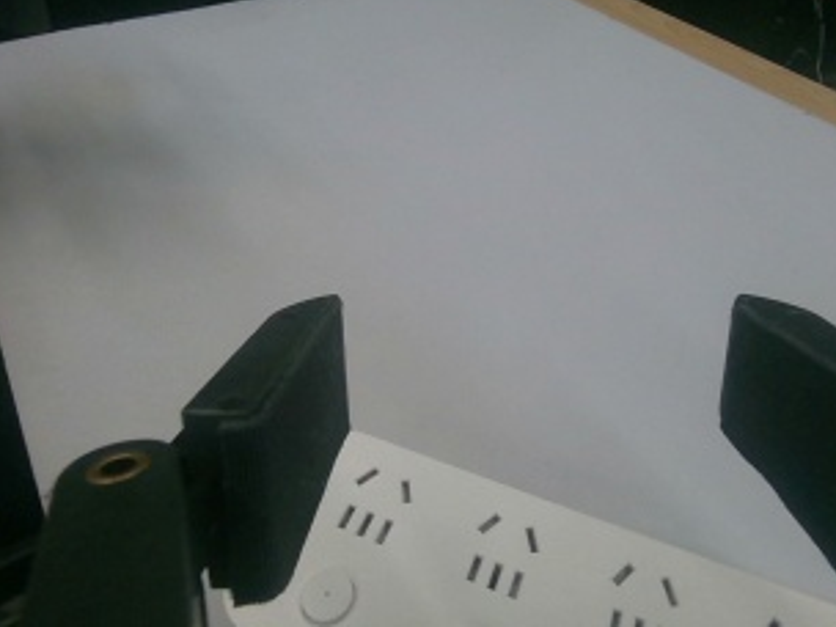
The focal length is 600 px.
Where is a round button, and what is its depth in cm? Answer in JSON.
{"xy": [331, 592], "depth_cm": 16.7}
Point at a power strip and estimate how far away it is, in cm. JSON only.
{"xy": [435, 551], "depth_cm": 17.7}
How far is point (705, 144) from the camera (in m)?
0.40
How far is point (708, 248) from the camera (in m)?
0.33
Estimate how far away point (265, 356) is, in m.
0.08
